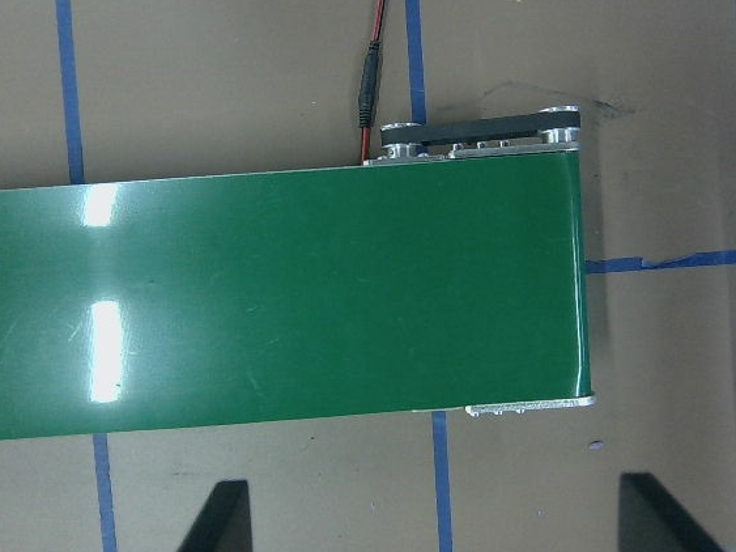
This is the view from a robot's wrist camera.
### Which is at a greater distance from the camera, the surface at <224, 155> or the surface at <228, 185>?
surface at <224, 155>

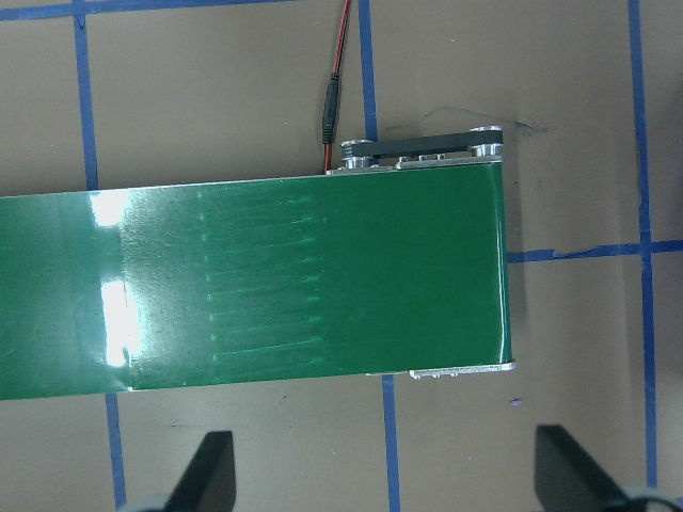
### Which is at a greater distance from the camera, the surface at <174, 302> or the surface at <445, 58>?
surface at <445, 58>

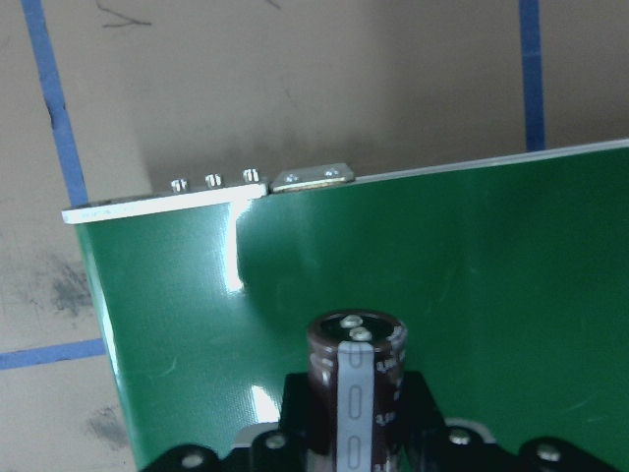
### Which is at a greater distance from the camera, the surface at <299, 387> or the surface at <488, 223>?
surface at <488, 223>

